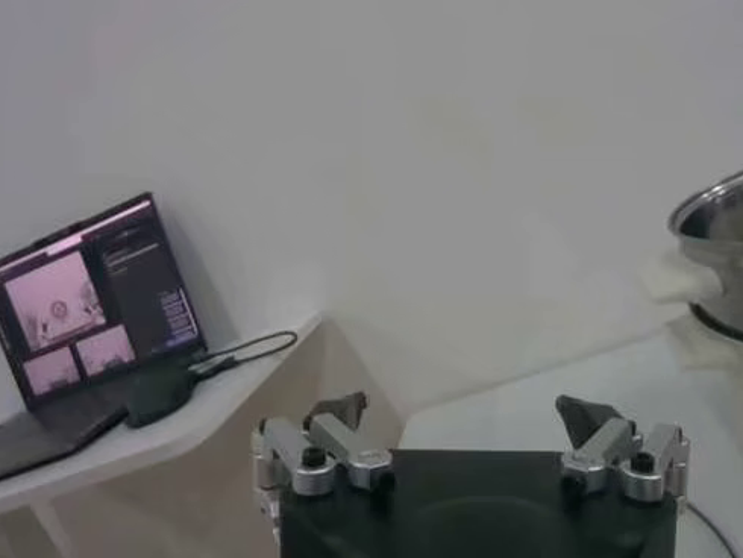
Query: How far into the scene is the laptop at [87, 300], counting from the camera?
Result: 75.4 cm
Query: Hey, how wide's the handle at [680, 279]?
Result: 5.6 cm
